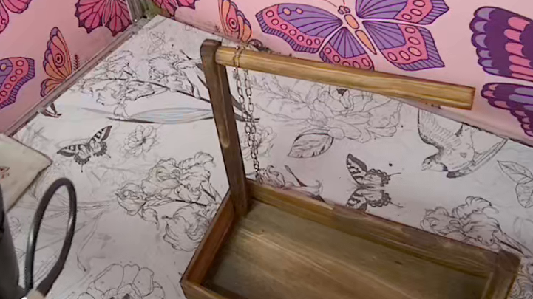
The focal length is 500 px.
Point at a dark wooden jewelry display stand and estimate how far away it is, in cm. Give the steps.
Pixel: (348, 297)
Edge pixels: (216, 214), (516, 269)
Apparent size = √((516 − 216)² + (269 − 214)²) = 305 px
True size ≈ 31.8 cm
Distance from the camera = focal length × true size ÷ apparent size = 500 × 31.8 ÷ 305 = 52.1 cm
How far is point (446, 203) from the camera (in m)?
0.596
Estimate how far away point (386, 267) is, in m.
0.552
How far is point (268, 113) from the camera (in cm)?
75.6
